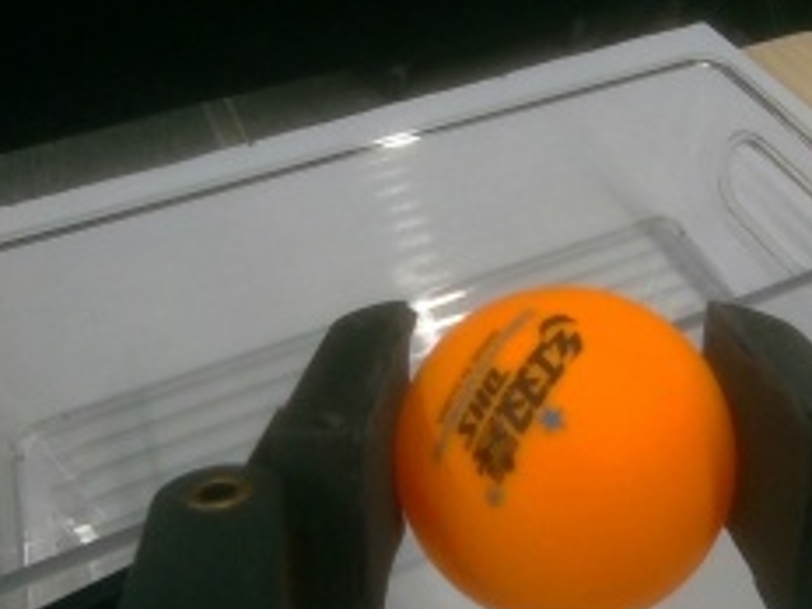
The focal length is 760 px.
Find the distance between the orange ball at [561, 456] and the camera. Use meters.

The orange ball at [561, 456] sits about 0.074 meters away.

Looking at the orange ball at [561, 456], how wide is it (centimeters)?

It measures about 3.5 centimeters.

